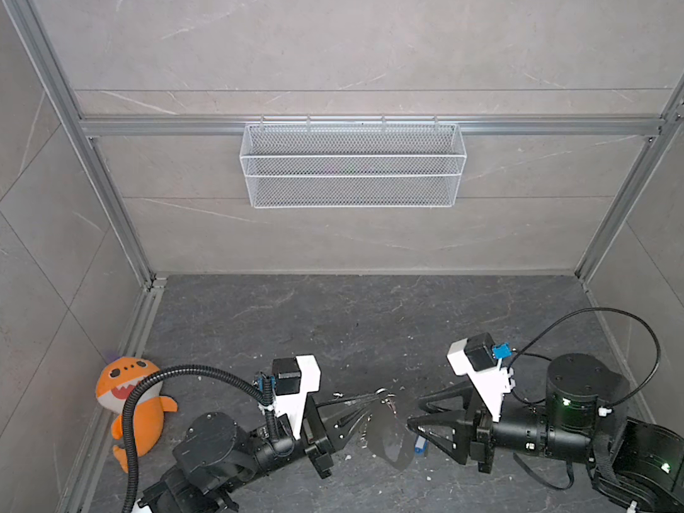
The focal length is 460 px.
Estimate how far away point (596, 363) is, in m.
0.453
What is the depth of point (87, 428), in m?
1.005
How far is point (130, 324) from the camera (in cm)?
119.1
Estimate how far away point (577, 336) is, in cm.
110.8
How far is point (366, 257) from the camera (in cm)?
120.3
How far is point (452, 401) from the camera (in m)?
0.992
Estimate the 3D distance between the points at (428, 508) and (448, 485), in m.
0.059
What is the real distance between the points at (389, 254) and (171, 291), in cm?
58.0
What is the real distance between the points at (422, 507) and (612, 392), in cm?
52.5
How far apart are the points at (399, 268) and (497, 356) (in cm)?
77.6
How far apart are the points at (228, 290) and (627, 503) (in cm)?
99.3
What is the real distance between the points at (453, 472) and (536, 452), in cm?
40.8
